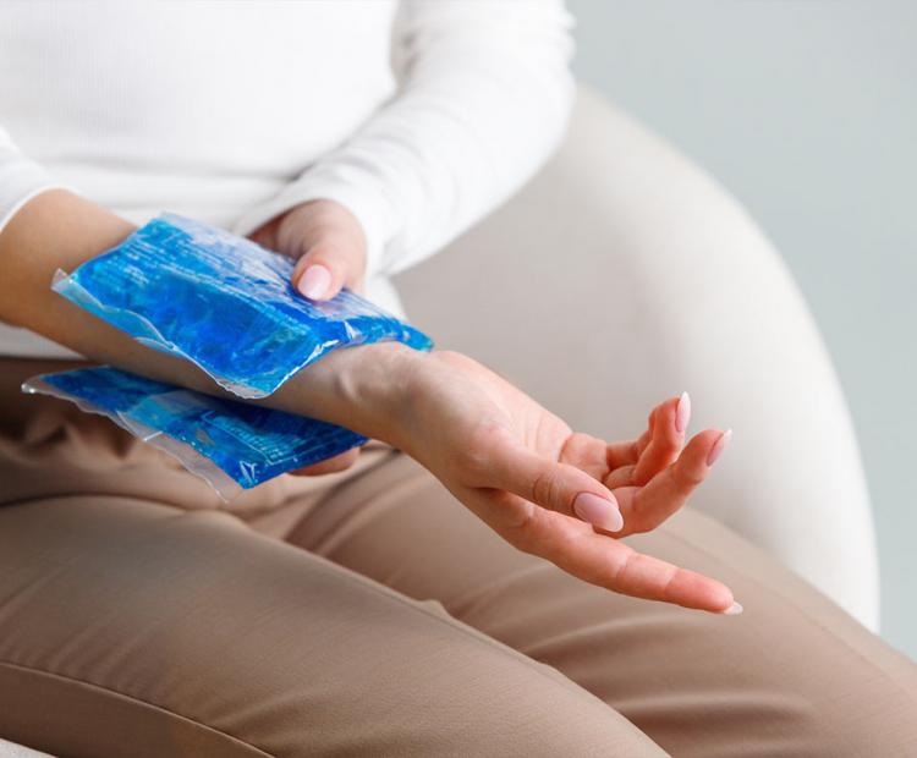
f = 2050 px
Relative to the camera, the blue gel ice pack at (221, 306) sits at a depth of 32.7 in.
